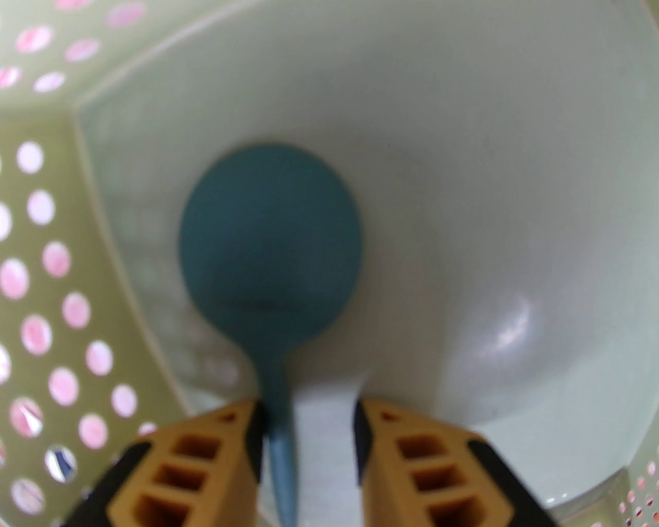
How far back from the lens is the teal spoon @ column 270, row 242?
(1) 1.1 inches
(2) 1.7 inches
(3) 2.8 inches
3

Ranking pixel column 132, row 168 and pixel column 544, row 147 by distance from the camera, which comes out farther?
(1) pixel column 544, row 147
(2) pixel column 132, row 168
2

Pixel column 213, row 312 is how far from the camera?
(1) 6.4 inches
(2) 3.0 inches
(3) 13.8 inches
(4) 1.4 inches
2

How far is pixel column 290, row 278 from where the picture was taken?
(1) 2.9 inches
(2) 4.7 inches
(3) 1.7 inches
1

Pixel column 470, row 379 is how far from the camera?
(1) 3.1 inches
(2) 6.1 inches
1

